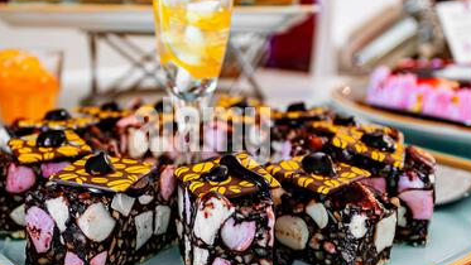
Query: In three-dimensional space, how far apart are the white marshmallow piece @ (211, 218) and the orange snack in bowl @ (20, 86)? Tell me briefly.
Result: Roughly 289 mm in a straight line.
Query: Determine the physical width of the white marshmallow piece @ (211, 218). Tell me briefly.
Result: Looks like 13 mm.
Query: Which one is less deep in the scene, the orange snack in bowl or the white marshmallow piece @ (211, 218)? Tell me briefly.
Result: Going with the white marshmallow piece.
